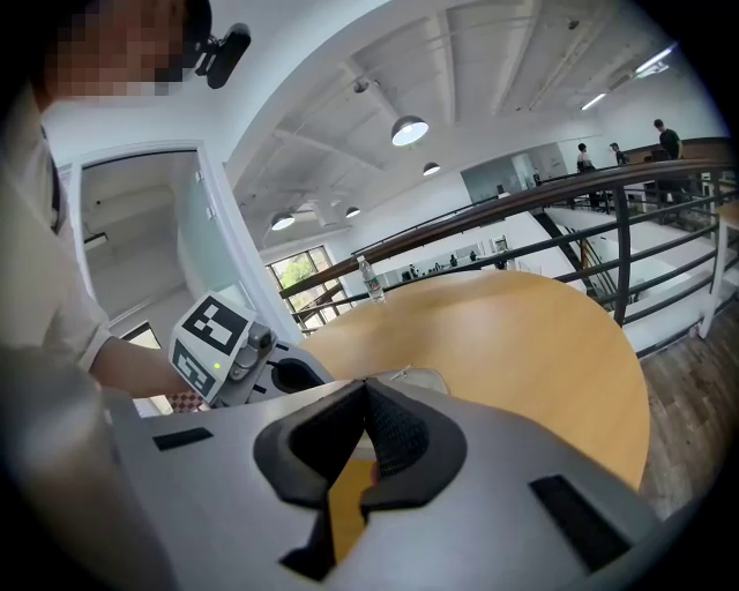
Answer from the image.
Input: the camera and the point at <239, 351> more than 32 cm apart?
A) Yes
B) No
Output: B) No
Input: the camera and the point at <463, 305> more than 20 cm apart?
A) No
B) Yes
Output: B) Yes
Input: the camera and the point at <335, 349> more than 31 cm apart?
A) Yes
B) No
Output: A) Yes
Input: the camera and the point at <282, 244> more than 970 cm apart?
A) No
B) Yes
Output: A) No
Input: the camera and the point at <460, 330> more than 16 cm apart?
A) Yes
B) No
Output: A) Yes
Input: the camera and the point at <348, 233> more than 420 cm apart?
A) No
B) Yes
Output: B) Yes
